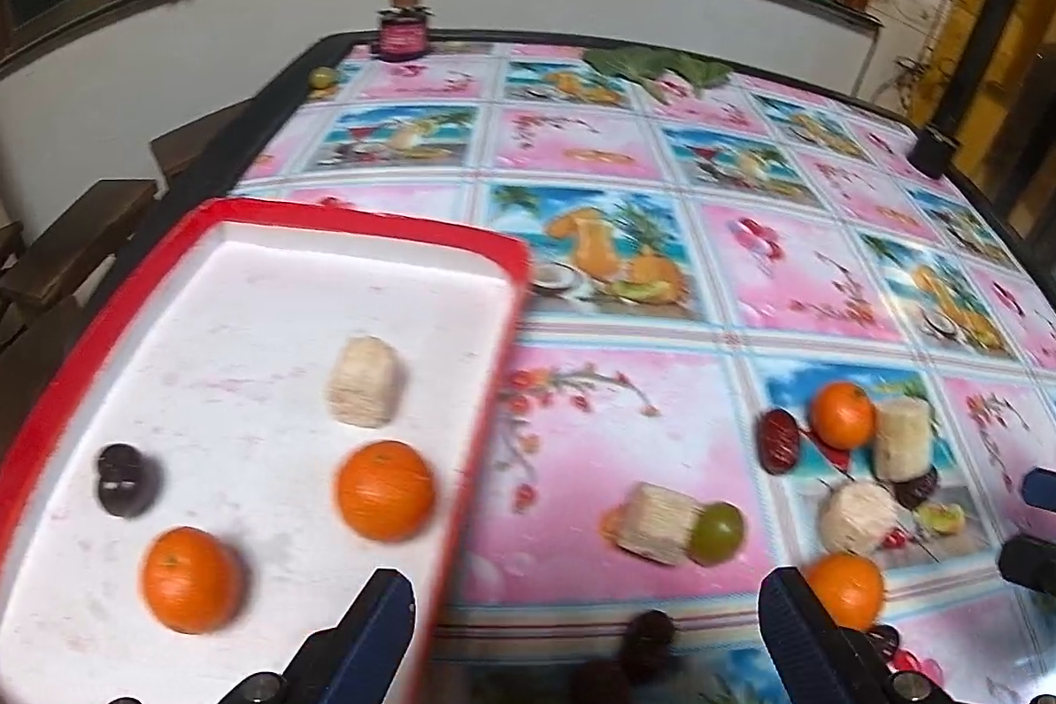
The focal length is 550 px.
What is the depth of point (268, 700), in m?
0.066
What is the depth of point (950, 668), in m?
0.192
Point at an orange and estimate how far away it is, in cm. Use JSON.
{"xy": [383, 486], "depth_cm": 17.2}
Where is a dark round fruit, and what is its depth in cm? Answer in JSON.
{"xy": [644, 654], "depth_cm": 17.2}
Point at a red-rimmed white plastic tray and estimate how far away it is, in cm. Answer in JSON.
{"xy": [206, 363], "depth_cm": 21.7}
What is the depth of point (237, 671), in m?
0.148
